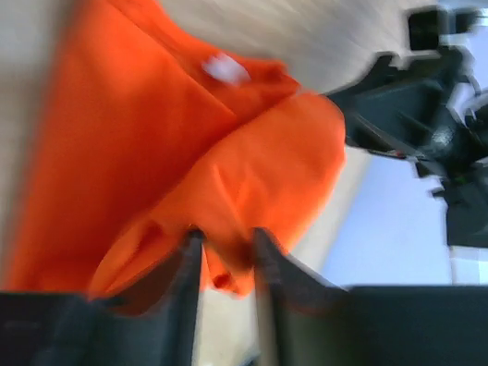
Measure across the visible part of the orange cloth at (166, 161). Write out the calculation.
Physical span ≈ 14.8 cm
Endpoints: (39, 130), (324, 201)
Span in the image = sqrt((324 - 39)^2 + (201 - 130)^2) = 294 px
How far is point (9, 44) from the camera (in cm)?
14.7
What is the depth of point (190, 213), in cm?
14.5
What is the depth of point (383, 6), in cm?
44.9
